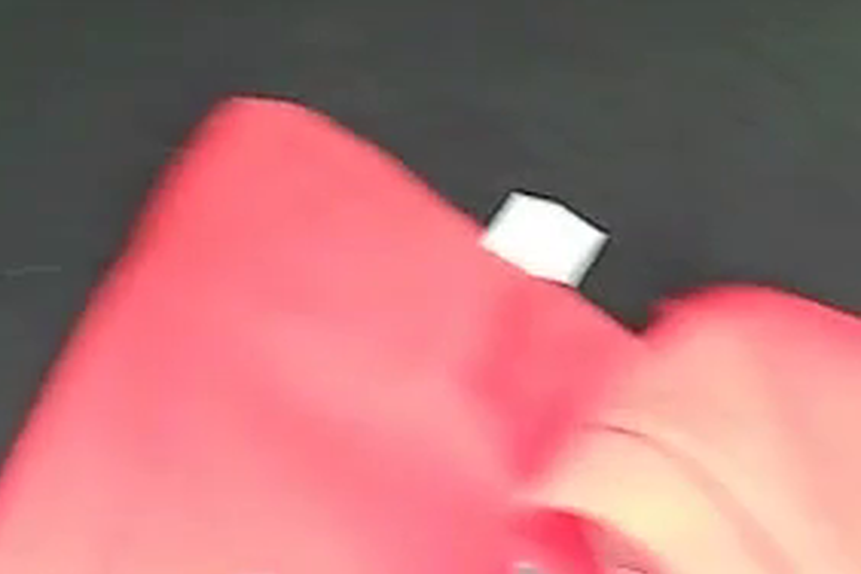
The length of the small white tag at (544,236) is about 2.7 centimetres.
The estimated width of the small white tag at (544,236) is 1.8 centimetres.
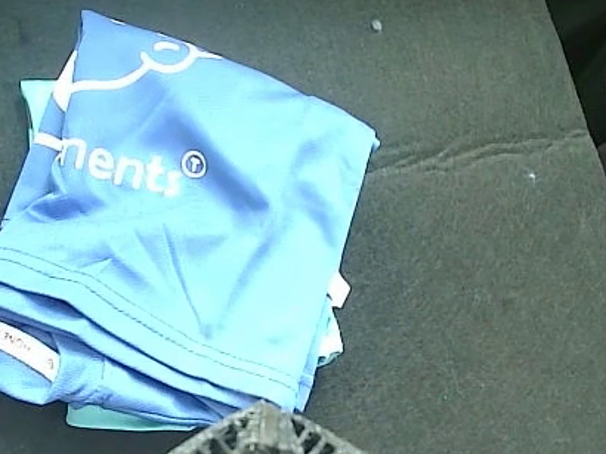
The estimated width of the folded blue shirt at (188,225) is 17.1 centimetres.
